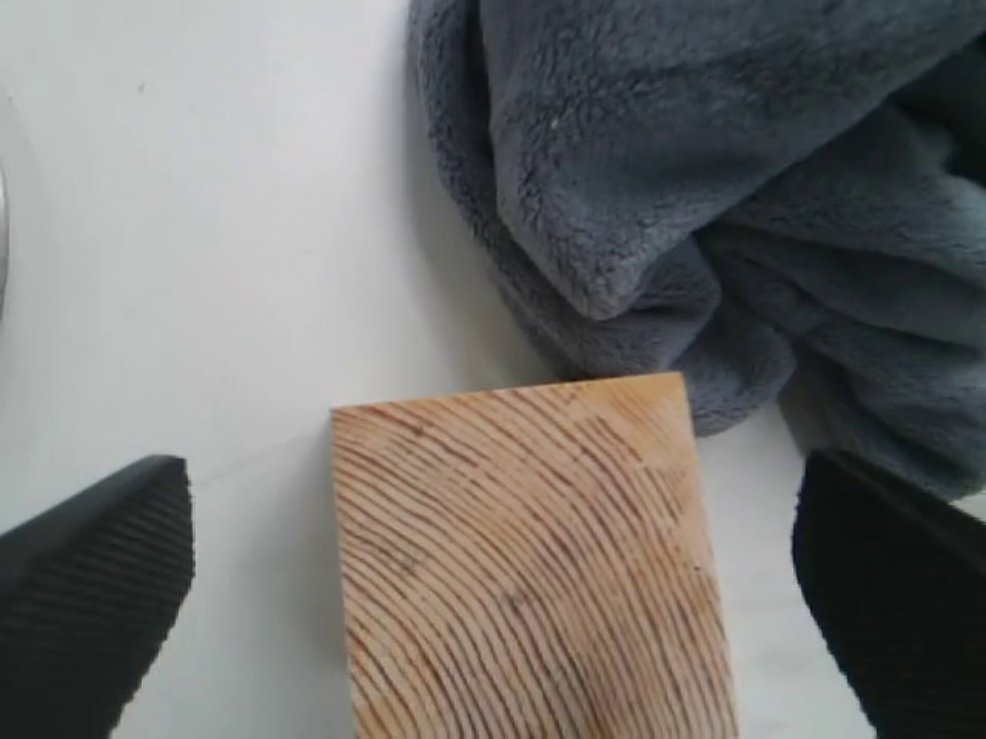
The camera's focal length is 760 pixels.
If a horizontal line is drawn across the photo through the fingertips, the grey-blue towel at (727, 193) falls above it.
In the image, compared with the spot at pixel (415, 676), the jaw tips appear higher.
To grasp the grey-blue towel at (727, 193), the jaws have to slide right.
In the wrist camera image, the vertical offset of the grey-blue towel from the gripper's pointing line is 4.0 cm up.
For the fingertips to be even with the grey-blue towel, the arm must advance 8.0 cm.
